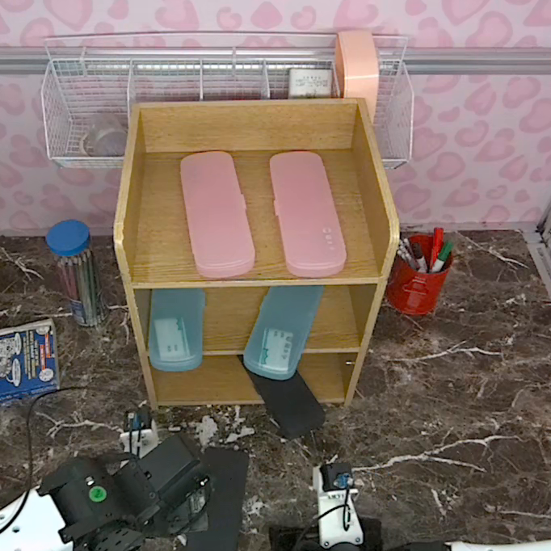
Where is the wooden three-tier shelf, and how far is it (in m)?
(257, 241), 0.777 m
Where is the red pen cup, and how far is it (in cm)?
(417, 273), 103.3 cm
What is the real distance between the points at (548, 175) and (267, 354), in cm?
73.5
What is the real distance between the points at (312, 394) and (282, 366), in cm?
16.4
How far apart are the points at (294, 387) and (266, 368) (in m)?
0.163
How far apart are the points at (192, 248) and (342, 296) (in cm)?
27.9
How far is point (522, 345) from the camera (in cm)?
105.8
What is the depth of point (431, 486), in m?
0.897
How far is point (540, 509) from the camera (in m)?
0.875
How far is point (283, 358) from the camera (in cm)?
82.1
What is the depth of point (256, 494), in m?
0.895
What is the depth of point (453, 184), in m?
1.192
